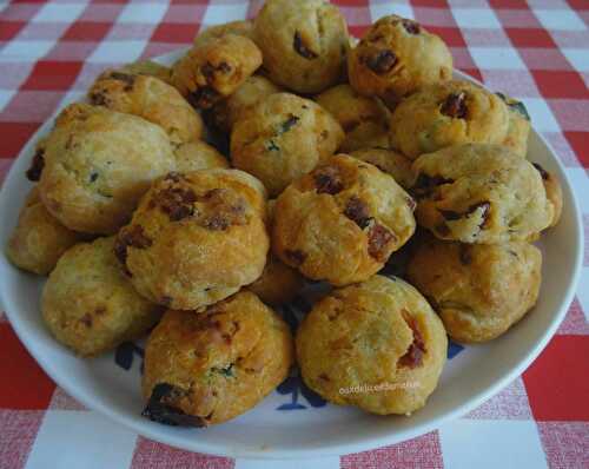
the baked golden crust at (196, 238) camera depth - 28 centimetres
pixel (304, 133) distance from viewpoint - 32 centimetres
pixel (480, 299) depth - 29 centimetres
